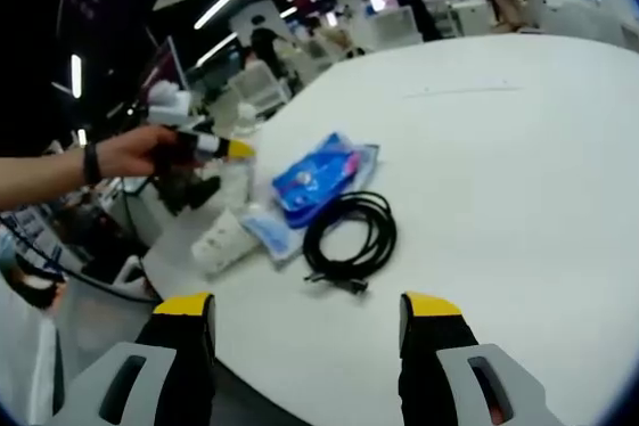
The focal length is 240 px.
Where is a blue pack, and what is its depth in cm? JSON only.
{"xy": [319, 177], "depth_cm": 34.0}
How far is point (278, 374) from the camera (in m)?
0.170
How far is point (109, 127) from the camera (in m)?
3.274
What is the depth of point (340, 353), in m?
0.165
